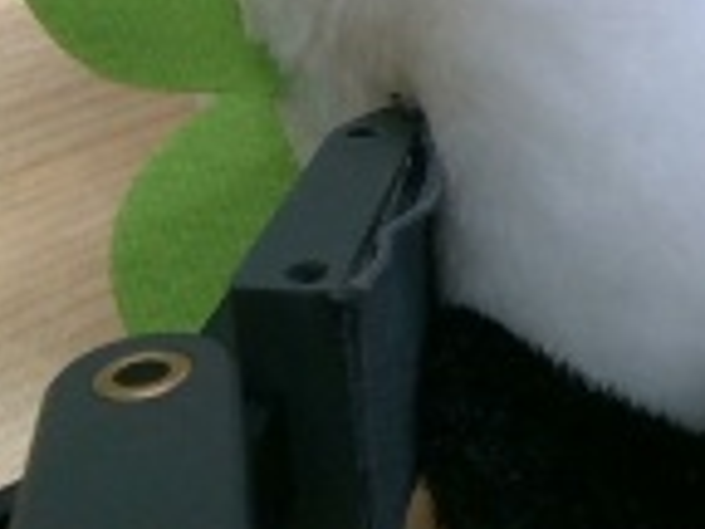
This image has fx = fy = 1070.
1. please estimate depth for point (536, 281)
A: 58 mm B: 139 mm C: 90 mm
C
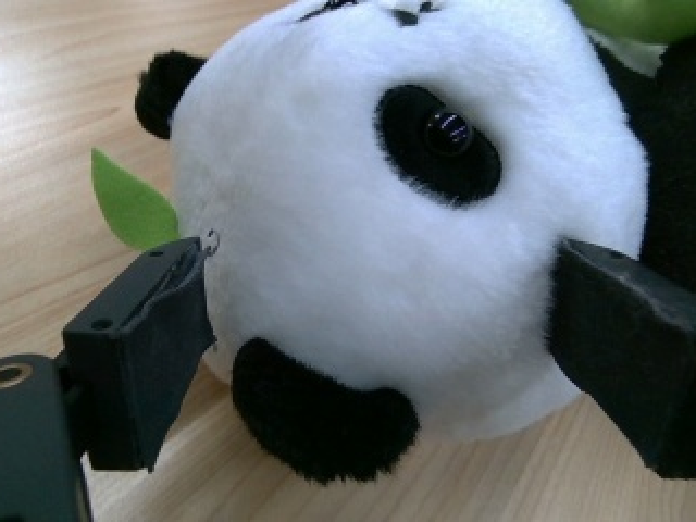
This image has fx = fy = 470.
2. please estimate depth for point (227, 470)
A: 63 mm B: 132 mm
B
